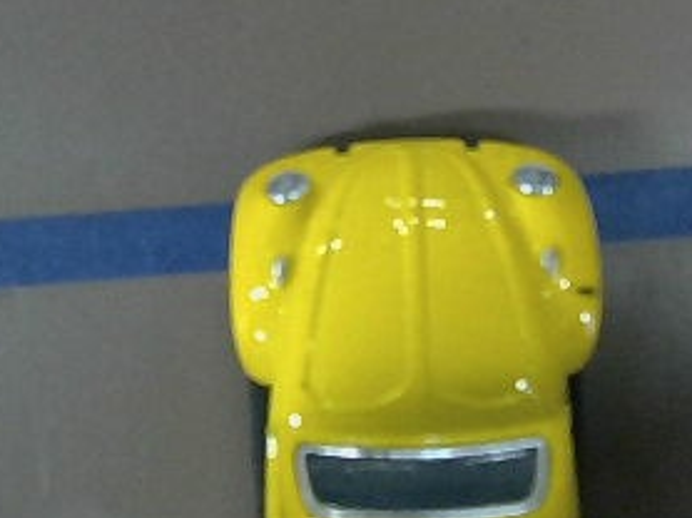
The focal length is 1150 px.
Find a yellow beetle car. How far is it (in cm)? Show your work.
Pixel: (416, 280)
Endpoints: (265, 465), (573, 465)
Apparent size = 573 - 265 = 308 px
Physical size ~ 3.8 cm
Depth = focal length * physical size / apparent size = 1150 * 3.8 / 308 = 14.2 cm
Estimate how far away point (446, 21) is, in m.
0.165
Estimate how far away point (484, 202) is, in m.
0.145
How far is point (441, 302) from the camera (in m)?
0.142
